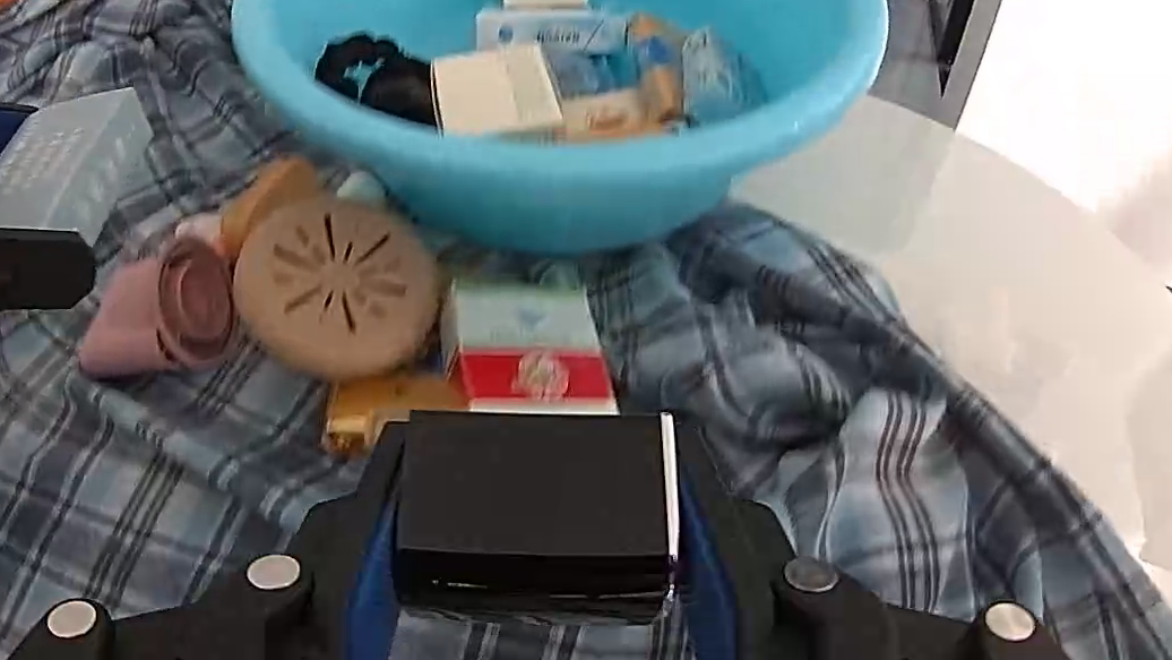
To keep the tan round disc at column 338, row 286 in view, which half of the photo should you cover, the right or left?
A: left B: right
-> B
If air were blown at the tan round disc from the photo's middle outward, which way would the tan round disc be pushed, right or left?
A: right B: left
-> B
